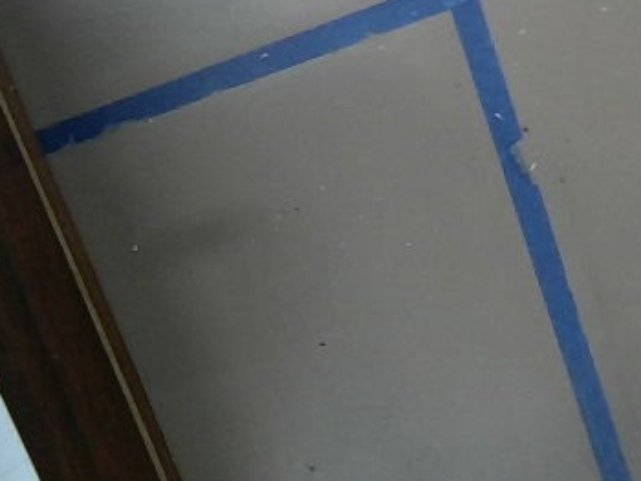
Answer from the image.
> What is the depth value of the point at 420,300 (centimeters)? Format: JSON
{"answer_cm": 31}
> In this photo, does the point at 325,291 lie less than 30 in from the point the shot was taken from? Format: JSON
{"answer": true}
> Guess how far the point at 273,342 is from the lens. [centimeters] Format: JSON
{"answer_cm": 32}
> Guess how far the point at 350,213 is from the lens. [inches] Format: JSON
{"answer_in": 12}
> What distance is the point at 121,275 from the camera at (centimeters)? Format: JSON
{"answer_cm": 32}
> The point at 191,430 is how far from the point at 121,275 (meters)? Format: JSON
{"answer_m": 0.07}
